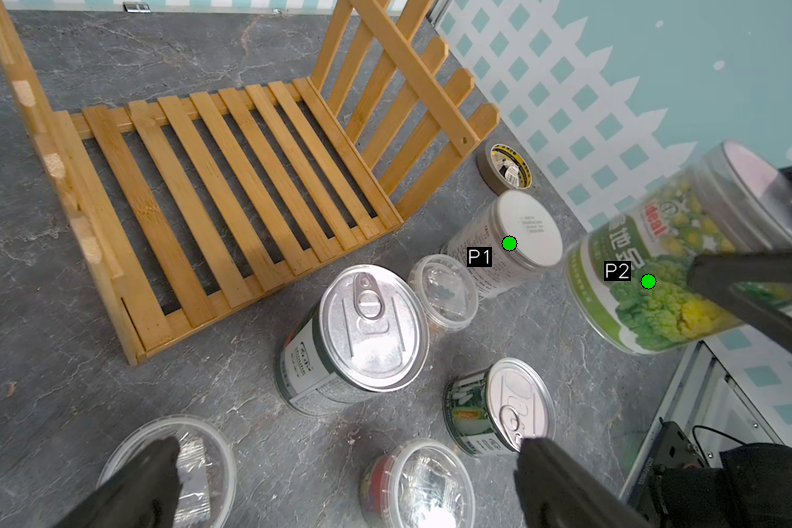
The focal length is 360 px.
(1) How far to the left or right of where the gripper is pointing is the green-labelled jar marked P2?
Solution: 175 mm to the right
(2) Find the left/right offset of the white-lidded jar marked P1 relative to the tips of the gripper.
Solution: 157 mm to the right
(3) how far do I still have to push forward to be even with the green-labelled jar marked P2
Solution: 116 mm
